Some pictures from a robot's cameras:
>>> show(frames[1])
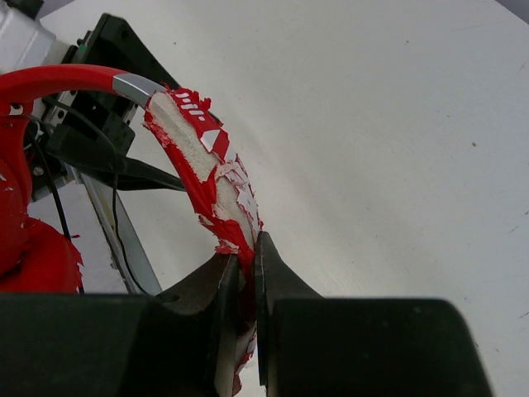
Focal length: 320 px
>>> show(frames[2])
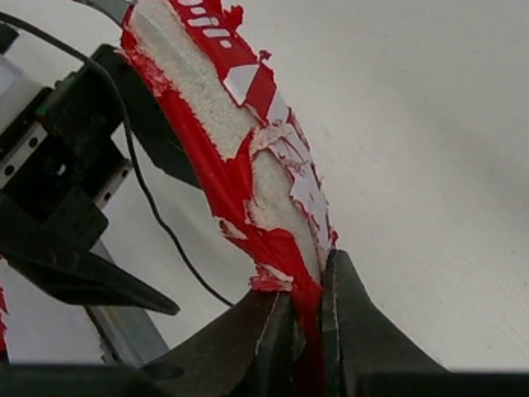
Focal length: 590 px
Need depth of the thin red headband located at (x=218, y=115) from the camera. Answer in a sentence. In this image, the depth of the thin red headband located at (x=218, y=115) is roughly 0.110 m.
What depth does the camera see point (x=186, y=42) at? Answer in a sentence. Measured from the camera, point (x=186, y=42) is 0.110 m away.
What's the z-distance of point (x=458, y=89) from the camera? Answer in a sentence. The image puts point (x=458, y=89) at a depth of 0.460 m.
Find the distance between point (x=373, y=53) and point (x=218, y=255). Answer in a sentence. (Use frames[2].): The distance from point (x=373, y=53) to point (x=218, y=255) is 0.216 m.
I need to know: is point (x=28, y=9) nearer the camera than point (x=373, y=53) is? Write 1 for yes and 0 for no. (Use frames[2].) 0
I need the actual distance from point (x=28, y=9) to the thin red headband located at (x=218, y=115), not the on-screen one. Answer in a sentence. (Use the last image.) Going straight from point (x=28, y=9) to the thin red headband located at (x=218, y=115) covers 0.655 m.
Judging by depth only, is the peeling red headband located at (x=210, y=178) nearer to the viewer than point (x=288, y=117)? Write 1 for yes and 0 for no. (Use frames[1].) 1
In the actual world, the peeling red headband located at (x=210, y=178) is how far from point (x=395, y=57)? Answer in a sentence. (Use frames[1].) The segment joining the peeling red headband located at (x=210, y=178) and point (x=395, y=57) has a length of 0.531 m.
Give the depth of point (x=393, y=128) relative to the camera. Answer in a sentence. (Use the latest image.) Seen from the camera, point (x=393, y=128) lies at a depth of 0.471 m.
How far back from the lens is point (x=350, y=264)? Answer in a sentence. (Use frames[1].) The camera is separated from point (x=350, y=264) by 0.423 m.
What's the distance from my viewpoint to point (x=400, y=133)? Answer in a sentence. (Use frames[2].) As far as I can tell, point (x=400, y=133) is 0.468 m from the camera.
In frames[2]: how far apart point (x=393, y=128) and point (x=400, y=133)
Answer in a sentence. Going straight from point (x=393, y=128) to point (x=400, y=133) covers 0.007 m.
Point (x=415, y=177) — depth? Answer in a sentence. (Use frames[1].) The image puts point (x=415, y=177) at a depth of 0.453 m.
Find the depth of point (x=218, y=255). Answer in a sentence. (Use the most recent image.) The distance between the camera and point (x=218, y=255) comes out to 0.494 m.
